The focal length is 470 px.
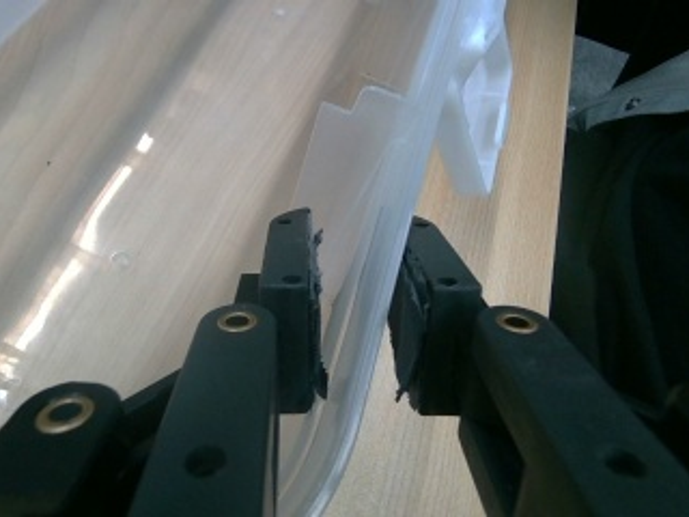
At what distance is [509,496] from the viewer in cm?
6.7

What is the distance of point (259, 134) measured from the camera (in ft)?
0.694

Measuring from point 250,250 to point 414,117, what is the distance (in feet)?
0.351

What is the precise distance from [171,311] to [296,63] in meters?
0.143

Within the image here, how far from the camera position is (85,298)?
16.1 centimetres

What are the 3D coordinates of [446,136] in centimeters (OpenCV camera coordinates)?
(2.8, -3.3, 13.0)

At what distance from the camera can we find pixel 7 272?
0.158 metres

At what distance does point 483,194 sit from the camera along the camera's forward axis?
0.156 meters

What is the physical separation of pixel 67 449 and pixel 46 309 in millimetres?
127

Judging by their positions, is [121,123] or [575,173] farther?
[575,173]

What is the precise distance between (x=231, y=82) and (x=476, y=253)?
140 millimetres

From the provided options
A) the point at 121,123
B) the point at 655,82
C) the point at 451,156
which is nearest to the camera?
the point at 451,156

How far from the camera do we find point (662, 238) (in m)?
0.240

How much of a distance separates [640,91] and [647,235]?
0.537ft

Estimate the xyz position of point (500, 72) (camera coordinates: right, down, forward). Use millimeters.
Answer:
(57, -68, 175)

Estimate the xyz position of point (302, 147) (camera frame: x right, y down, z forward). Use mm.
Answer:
(-20, -51, 215)

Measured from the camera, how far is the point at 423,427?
17.4 centimetres

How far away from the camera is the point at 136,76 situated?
0.684 ft

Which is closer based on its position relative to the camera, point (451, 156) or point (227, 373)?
point (227, 373)

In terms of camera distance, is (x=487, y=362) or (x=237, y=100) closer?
(x=487, y=362)

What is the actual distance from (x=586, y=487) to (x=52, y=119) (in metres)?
0.219

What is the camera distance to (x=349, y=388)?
0.080 metres

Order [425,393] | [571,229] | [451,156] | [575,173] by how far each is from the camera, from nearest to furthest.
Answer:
[425,393] → [451,156] → [571,229] → [575,173]
